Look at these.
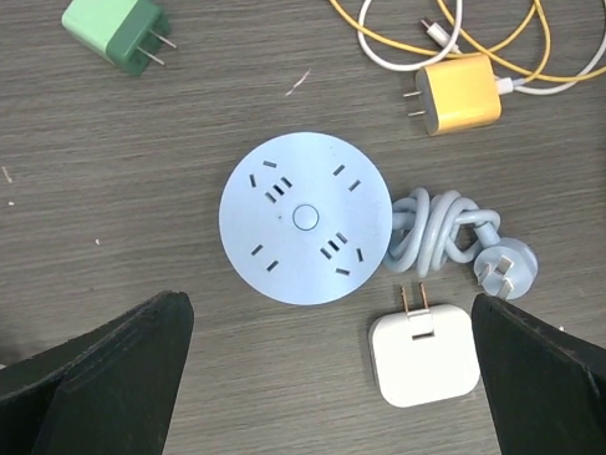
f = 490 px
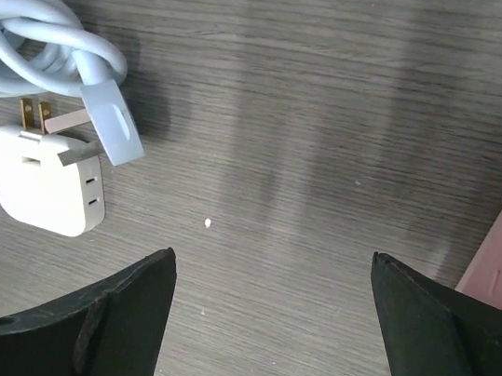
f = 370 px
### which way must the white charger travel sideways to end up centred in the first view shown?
left

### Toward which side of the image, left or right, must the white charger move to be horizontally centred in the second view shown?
right

